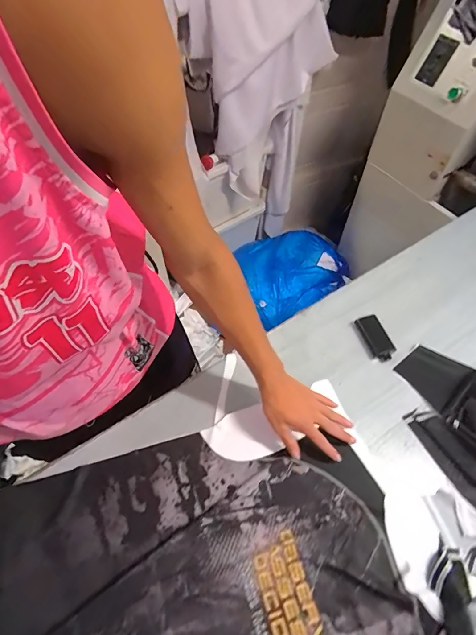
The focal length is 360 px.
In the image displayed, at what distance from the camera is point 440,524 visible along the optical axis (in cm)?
53.7

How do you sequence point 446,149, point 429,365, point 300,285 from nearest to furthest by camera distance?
point 429,365
point 446,149
point 300,285

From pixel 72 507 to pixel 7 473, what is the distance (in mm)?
887

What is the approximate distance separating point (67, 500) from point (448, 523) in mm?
580

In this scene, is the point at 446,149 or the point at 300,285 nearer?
the point at 446,149

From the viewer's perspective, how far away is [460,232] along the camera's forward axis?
84.3 cm

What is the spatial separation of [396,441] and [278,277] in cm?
82.6

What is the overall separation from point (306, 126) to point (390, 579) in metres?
1.677

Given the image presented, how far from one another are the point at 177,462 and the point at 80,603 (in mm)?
214

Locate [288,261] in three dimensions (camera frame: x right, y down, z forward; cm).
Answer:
(19.5, -21.5, 138.5)

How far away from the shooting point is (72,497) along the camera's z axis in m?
0.553

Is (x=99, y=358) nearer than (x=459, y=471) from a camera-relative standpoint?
Yes

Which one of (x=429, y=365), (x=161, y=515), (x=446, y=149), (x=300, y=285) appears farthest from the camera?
(x=300, y=285)

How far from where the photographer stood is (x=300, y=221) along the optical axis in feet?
6.413

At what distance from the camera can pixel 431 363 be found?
679 millimetres

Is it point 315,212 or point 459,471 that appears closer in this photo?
point 459,471

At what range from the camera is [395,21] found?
4.478 ft

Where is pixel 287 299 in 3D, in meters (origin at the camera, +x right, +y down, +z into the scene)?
(0.188, -0.068, 1.353)

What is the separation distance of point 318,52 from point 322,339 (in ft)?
3.270

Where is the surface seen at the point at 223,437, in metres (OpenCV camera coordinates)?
(-0.025, 0.202, 0.602)

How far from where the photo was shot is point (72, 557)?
513mm

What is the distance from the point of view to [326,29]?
1.121 metres

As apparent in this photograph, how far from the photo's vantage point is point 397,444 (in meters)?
0.605
